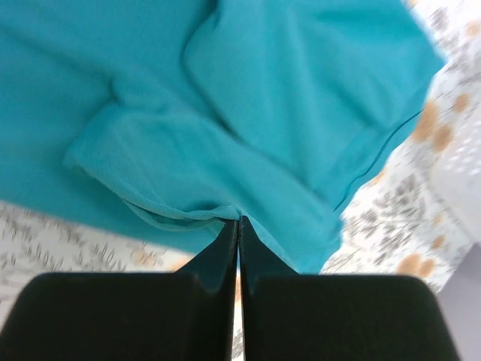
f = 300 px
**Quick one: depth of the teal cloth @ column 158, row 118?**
0.169 metres

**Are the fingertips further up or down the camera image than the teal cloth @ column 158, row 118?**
down

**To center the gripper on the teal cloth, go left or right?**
left

